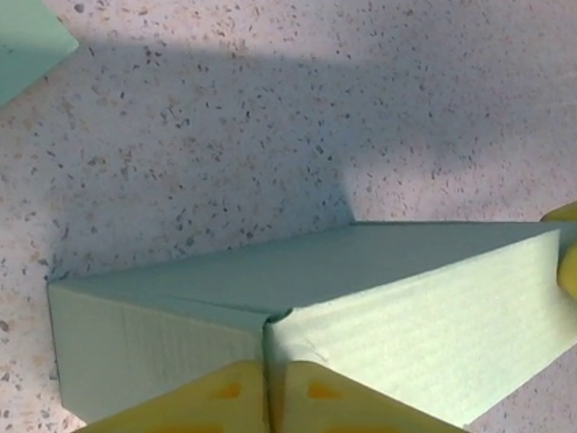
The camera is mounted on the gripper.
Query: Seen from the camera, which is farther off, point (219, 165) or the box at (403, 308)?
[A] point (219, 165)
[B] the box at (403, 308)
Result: A
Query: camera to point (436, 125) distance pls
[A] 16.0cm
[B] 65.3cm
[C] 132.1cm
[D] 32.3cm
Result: D
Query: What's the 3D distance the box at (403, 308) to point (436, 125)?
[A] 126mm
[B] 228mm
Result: B
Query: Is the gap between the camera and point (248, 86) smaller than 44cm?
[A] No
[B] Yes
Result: B
